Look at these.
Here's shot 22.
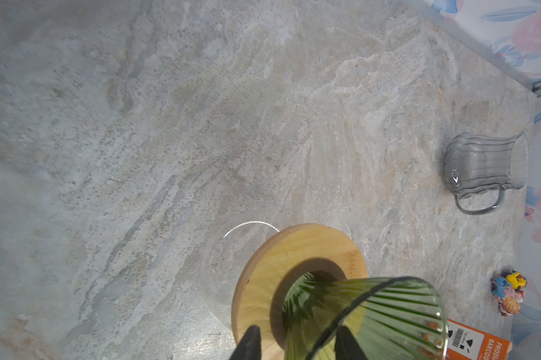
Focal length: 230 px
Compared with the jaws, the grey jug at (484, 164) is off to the right.
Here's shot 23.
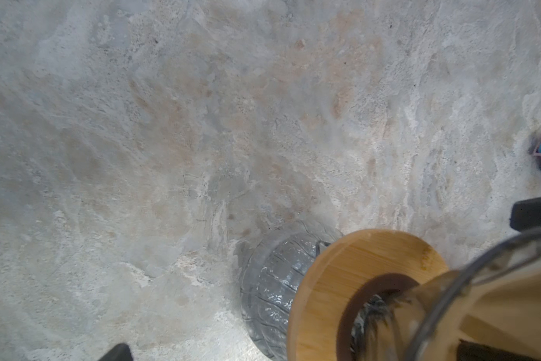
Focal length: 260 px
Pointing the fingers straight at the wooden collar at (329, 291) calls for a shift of 0.03 m right and 0.00 m up.
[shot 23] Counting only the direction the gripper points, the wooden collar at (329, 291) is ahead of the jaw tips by 0.03 m.
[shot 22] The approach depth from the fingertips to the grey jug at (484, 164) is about 0.28 m.
